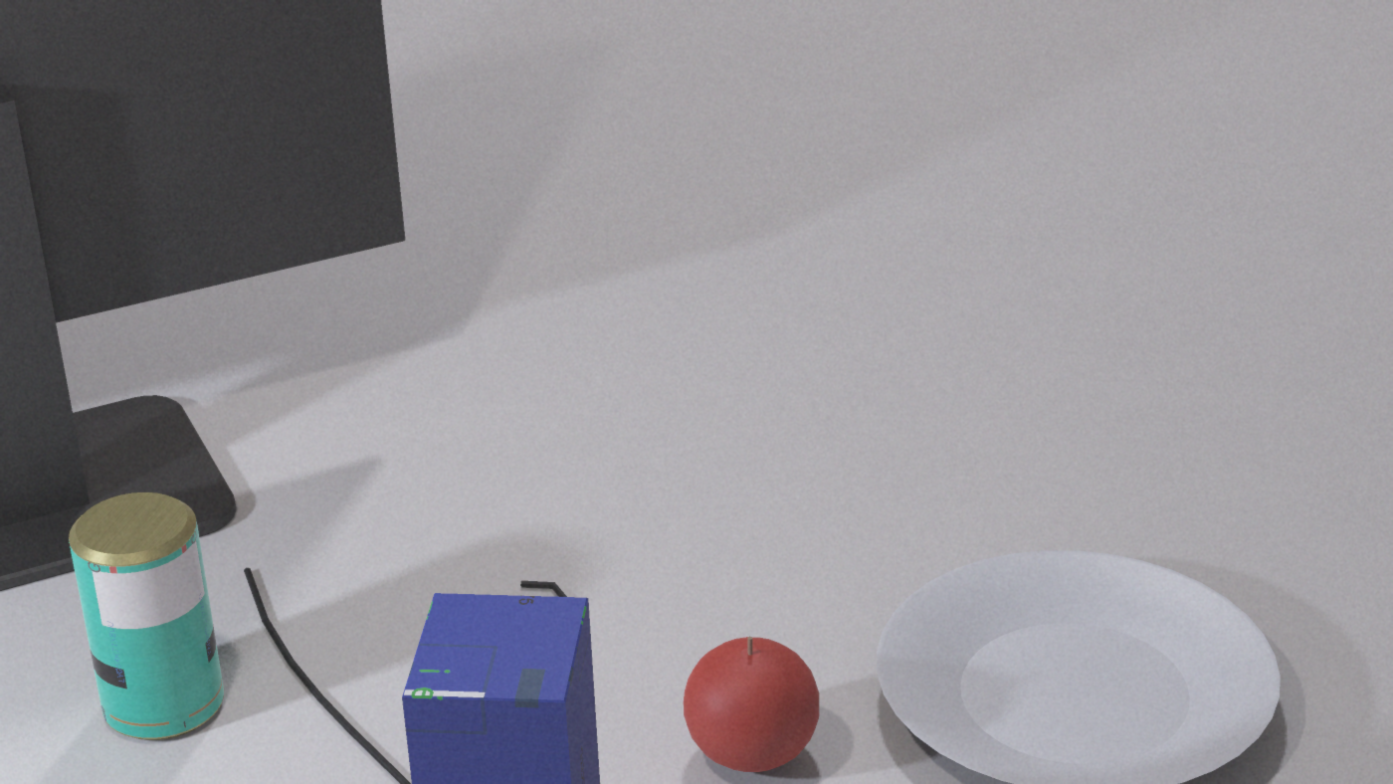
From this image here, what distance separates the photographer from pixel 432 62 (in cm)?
210.9

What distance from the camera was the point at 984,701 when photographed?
4.355 feet

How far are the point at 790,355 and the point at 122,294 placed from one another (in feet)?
1.47

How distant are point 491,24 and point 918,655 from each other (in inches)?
39.39

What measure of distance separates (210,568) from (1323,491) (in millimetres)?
675

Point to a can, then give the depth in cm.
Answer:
(147, 615), 128.0 cm

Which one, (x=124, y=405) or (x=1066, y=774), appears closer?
(x=1066, y=774)

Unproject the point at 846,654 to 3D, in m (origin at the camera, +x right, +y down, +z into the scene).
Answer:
(0.084, 0.147, 1.374)

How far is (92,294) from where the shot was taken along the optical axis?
1.48 metres

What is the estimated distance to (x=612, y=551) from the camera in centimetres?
146.7

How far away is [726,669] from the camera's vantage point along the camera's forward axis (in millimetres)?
1261

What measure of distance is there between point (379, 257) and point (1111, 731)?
0.73 m

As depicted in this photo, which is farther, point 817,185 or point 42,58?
point 817,185

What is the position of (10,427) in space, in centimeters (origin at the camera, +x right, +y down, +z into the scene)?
(-40.9, 2.1, 146.3)

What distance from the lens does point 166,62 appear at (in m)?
1.43

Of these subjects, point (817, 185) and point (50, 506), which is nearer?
point (50, 506)

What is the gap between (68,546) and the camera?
1471mm

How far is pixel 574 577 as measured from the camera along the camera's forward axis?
144.5 centimetres
